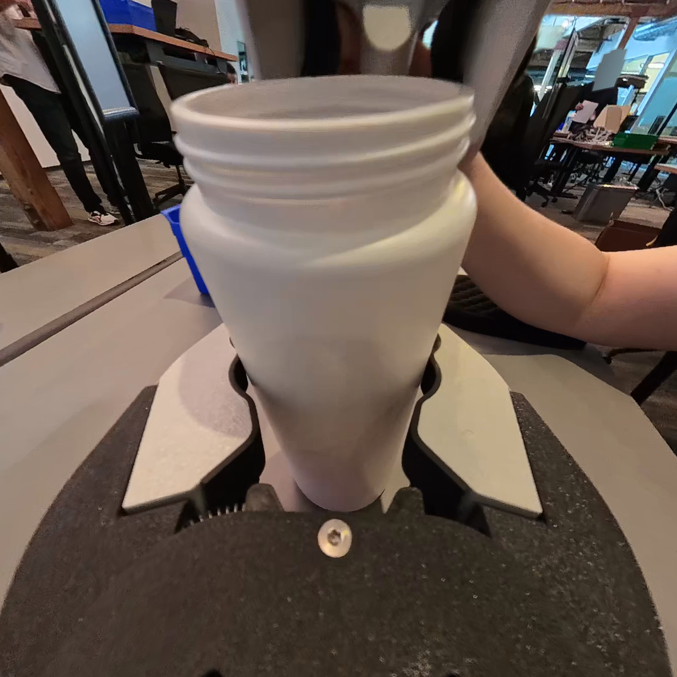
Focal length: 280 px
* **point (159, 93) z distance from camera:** 150.5 inches.
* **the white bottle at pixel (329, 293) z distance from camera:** 2.3 inches.
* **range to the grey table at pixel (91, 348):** 11.1 inches.
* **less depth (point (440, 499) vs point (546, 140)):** Point (440, 499).
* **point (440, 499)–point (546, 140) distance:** 83.0 inches.
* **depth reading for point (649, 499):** 8.0 inches.
